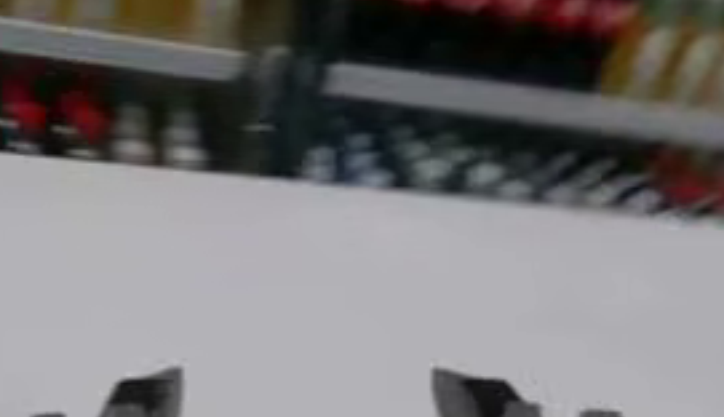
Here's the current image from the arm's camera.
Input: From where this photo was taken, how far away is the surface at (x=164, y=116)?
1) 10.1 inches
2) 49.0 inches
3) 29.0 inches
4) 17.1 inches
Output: 2
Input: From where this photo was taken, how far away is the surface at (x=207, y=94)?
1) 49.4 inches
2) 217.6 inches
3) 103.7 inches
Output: 1
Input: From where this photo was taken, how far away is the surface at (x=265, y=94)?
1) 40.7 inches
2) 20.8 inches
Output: 1
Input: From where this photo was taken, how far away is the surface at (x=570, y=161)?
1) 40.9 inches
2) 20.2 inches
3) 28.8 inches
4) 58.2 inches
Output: 4
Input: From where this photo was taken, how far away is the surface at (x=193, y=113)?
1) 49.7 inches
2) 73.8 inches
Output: 1
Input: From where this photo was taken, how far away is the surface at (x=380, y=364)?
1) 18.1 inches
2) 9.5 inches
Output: 1
